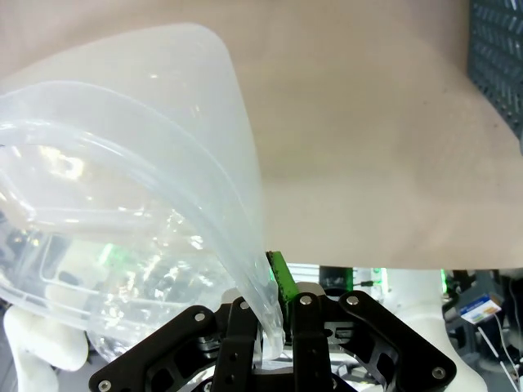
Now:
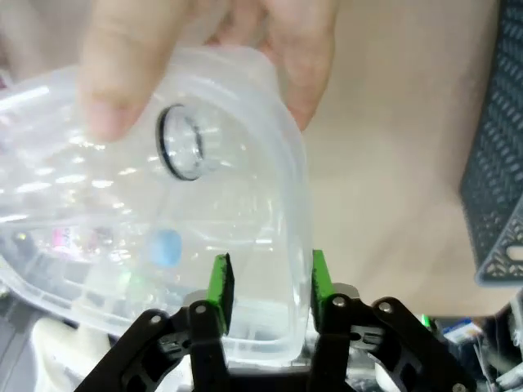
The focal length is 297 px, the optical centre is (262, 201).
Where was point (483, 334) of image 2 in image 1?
[503, 312]
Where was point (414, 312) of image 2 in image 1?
[435, 265]
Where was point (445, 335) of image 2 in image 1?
[463, 316]
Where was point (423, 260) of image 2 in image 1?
[440, 181]
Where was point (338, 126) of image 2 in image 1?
out of view
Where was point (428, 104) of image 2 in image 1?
out of view
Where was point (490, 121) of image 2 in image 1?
out of view
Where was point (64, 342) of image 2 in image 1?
[33, 330]
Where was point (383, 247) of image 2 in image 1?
[386, 160]
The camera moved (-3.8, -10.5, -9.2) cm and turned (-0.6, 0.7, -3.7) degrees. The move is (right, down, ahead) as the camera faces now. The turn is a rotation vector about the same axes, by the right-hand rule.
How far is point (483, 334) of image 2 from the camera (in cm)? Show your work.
In image 1: (503, 312)
Lens distortion: too large to triangulate
Depth by eye ≈ 146.5 cm
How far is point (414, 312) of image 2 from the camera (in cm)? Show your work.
In image 1: (435, 265)
Lens distortion: too large to triangulate
Depth by eye ≈ 50.2 cm
